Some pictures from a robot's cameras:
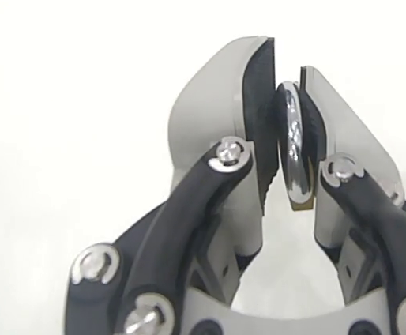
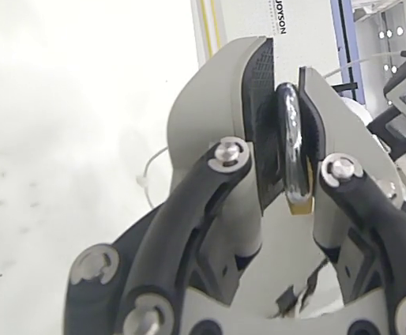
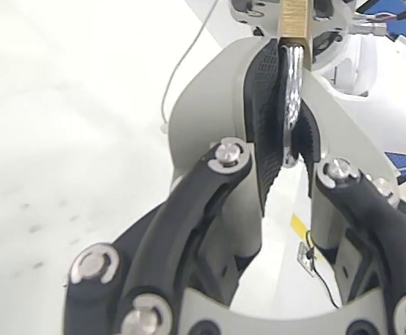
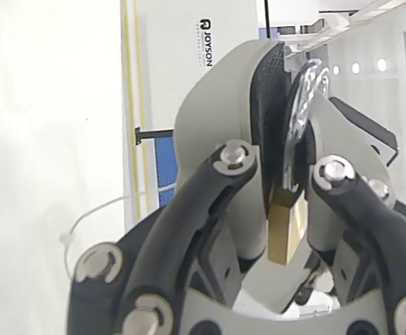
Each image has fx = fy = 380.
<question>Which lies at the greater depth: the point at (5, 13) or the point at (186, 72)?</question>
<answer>the point at (186, 72)</answer>
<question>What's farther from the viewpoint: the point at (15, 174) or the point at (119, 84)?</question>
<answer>the point at (119, 84)</answer>
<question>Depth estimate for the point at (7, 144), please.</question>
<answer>approximately 359 mm</answer>
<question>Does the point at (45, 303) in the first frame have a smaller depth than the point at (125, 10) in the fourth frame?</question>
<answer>yes</answer>
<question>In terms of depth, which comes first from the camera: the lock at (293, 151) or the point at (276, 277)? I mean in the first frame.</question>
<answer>the lock at (293, 151)</answer>
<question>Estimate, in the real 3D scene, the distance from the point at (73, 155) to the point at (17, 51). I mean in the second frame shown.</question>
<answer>approximately 98 mm</answer>
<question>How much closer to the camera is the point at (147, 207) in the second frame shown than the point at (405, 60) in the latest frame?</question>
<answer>6403 mm</answer>
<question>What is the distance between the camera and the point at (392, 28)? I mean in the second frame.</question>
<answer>approximately 7161 mm</answer>
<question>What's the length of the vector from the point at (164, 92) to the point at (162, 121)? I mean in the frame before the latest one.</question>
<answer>approximately 45 mm</answer>
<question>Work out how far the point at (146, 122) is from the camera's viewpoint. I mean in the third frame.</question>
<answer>approximately 437 mm</answer>
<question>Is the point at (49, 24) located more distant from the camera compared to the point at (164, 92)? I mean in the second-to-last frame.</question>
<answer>no</answer>
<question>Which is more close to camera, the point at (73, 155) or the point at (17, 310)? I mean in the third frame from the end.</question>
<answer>the point at (17, 310)</answer>
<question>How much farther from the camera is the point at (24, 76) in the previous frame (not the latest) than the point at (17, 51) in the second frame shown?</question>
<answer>61 mm</answer>
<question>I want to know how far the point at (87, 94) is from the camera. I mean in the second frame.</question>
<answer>approximately 368 mm</answer>
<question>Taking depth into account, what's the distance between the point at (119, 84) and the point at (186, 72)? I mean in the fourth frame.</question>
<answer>approximately 2480 mm</answer>
